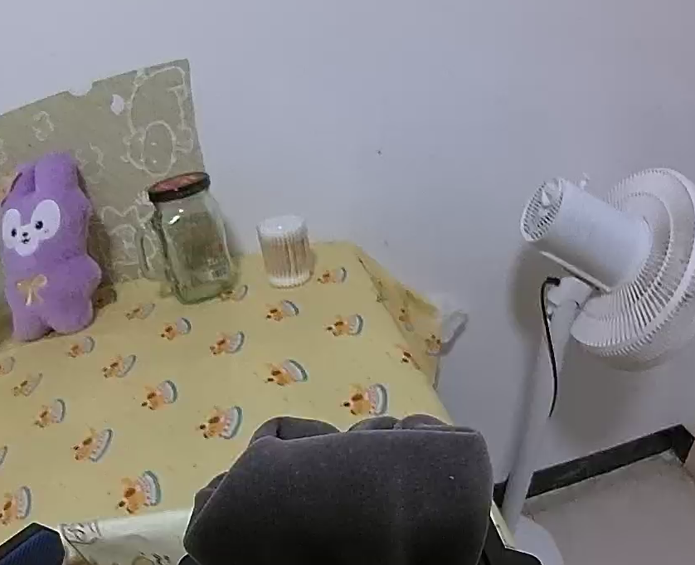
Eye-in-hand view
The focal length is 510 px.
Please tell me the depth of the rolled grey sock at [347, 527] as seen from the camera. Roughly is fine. approx. 3 inches
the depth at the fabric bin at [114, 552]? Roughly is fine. approx. 7 inches
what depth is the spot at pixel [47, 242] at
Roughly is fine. approx. 21 inches
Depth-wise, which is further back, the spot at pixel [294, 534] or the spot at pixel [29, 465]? the spot at pixel [29, 465]
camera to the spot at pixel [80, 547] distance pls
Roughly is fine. approx. 7 inches
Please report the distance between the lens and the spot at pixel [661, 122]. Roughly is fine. approx. 28 inches
